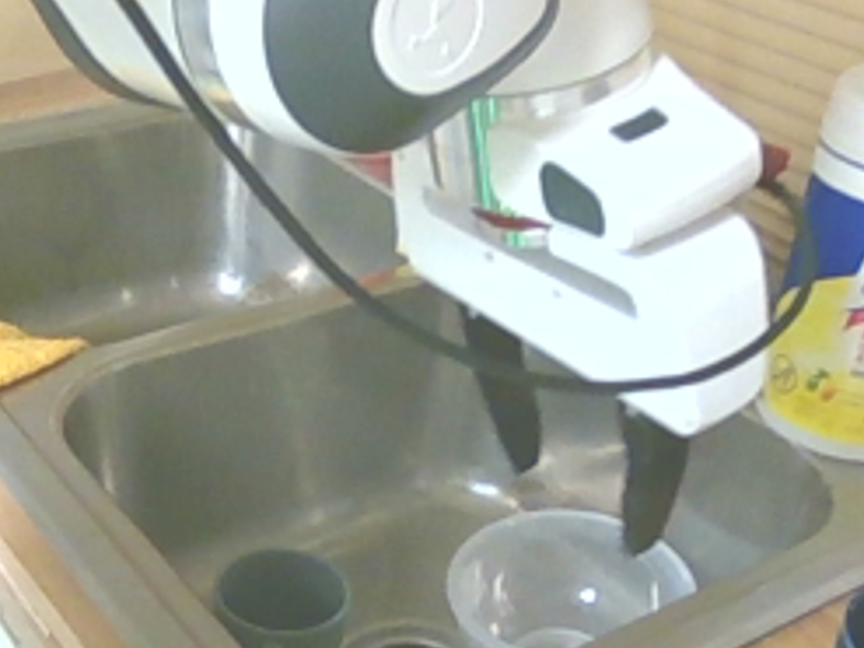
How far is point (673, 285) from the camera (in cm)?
46.5
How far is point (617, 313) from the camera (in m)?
0.506
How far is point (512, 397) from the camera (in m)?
0.638
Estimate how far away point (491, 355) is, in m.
0.626
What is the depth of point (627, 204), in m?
0.451
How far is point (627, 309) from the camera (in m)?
0.500
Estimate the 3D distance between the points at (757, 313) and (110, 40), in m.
0.245
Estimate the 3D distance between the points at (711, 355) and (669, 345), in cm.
1.6
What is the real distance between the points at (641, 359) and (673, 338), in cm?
3.1
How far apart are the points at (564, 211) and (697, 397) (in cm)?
8.2
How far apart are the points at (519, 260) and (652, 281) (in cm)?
9.3
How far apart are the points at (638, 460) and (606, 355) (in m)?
0.053
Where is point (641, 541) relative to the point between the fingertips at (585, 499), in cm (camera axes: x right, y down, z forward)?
1.4, 1.9, -4.5
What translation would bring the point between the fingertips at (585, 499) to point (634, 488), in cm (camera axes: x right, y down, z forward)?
0.6, -0.4, -6.7
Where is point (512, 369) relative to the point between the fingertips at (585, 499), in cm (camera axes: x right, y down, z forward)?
-3.5, -6.0, -0.5
